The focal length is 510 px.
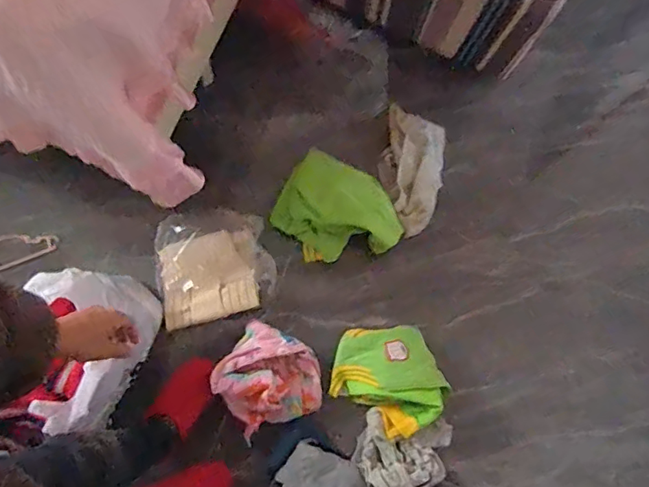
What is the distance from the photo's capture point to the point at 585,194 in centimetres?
140.0

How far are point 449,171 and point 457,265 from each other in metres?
0.254

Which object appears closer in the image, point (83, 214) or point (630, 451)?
point (630, 451)

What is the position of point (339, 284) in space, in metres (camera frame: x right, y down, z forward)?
(0.038, 0.106, 1.314)

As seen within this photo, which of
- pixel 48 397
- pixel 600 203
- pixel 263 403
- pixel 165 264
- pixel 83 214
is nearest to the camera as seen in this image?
pixel 48 397

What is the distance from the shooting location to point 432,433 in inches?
48.40

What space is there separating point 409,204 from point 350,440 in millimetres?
603

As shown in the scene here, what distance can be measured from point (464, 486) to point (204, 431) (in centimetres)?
63.7

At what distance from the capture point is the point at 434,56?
133.6 cm

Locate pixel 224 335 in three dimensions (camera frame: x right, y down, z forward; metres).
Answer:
(-0.247, 0.228, 1.253)

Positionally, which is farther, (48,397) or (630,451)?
(630,451)

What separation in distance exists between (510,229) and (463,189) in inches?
6.54

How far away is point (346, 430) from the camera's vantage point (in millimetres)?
1223

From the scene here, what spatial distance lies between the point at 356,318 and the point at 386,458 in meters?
0.335

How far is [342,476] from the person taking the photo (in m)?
1.153

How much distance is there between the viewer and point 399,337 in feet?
3.986

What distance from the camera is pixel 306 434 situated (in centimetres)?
121.6

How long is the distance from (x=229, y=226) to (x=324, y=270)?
26.7 cm

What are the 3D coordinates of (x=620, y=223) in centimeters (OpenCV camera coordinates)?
(79.8, -5.5, 137.1)

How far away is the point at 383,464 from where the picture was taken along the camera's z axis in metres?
1.178

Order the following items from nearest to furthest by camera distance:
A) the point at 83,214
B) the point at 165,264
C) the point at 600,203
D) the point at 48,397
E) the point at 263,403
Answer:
the point at 48,397
the point at 263,403
the point at 165,264
the point at 600,203
the point at 83,214

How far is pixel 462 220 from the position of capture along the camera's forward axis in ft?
4.459

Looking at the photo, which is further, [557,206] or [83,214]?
[83,214]
